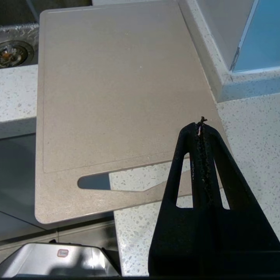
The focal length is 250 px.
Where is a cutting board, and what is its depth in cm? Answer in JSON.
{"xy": [120, 97], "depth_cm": 35.6}
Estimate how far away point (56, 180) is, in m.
0.296
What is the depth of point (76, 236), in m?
1.015
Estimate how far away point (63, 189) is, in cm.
29.1
